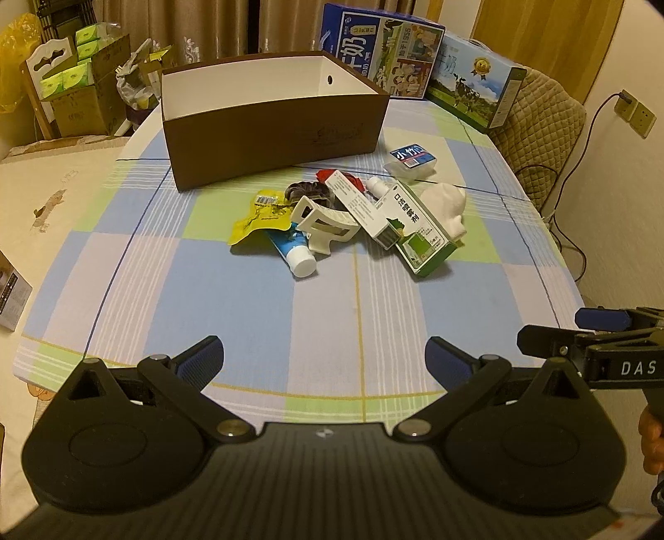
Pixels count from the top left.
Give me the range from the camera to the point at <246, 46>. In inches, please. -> 53.4 in from the camera.
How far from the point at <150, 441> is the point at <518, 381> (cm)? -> ~9.9 cm
